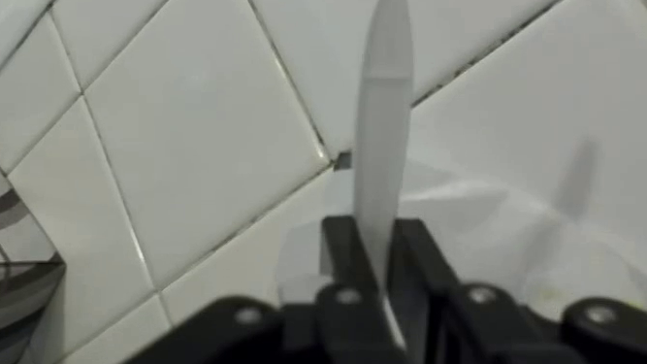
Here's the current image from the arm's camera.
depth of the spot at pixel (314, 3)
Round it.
28 cm.
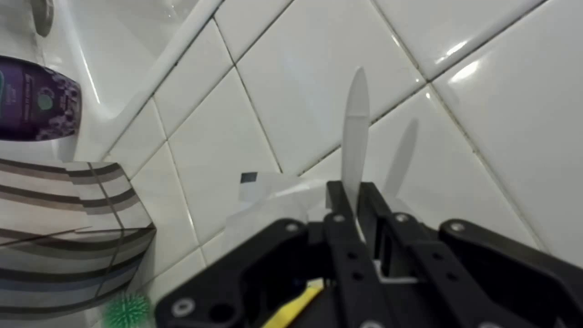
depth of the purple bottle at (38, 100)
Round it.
43 cm.
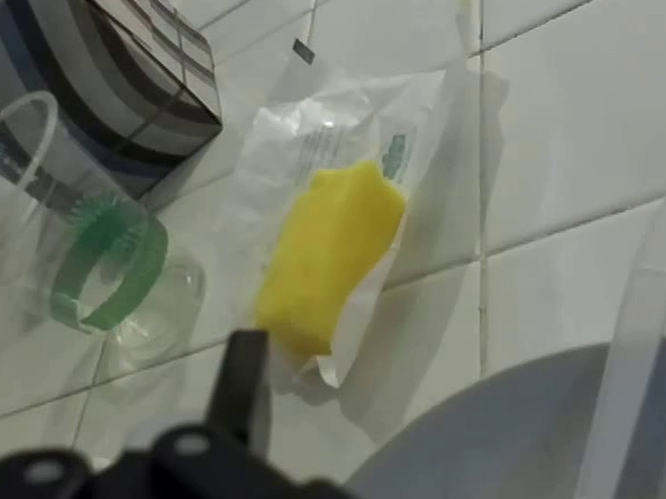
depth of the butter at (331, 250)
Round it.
29 cm.
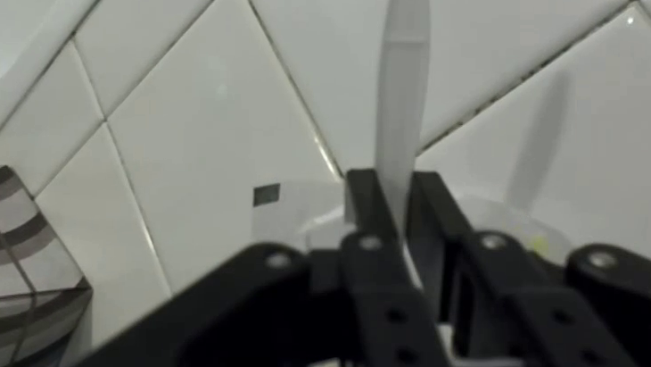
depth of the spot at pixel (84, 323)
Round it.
35 cm.
